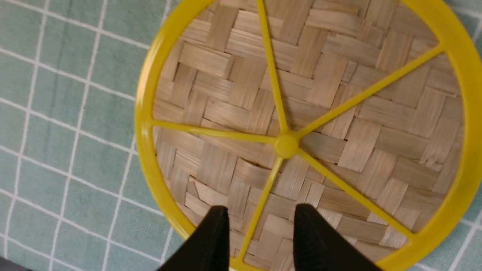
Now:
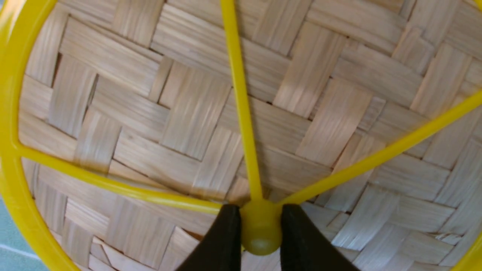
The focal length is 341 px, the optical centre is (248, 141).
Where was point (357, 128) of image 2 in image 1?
[341, 80]
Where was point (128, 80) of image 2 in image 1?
[213, 70]
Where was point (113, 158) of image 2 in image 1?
[203, 117]
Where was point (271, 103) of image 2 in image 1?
[289, 71]
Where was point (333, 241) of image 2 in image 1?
[338, 163]
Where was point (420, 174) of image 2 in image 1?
[391, 111]
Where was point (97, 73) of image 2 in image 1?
[197, 69]
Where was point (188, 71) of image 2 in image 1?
[243, 60]
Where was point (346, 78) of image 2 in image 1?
[330, 52]
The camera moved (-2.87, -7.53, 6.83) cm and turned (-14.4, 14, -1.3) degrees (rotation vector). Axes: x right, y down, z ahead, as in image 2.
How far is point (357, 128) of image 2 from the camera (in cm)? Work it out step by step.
Match in image 1: (341, 80)
Lens distortion: small
Corrected for the turn = (341, 80) rotated by (14.4, -14, 1.3) degrees = (261, -9)
Disparity in y = -9 - 128 = -137 px
Pixels from centre = -9 - 141 = -150 px
Depth = (focal length · move down - pixels from centre · move ahead) / disparity = (341 · (-7.53) - (-150) · 6.83) / (-137) = (-2567.73 - (-1024.5)) / (-137) = -1543.23 / (-137) = 11.3 cm
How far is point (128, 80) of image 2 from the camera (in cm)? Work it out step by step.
Match in image 1: (213, 70)
Lens distortion: small
Corrected for the turn = (213, 70) rotated by (14.4, -14, 1.3) degrees = (120, -37)
Disparity in y = -37 - 80 = -117 px
Pixels from centre = -37 - 141 = -178 px
Depth = (focal length · move down - pixels from centre · move ahead) / disparity = (341 · (-7.53) - (-178) · 6.83) / (-117) = (-2567.73 - (-1215.74)) / (-117) = -1351.99 / (-117) = 11.6 cm
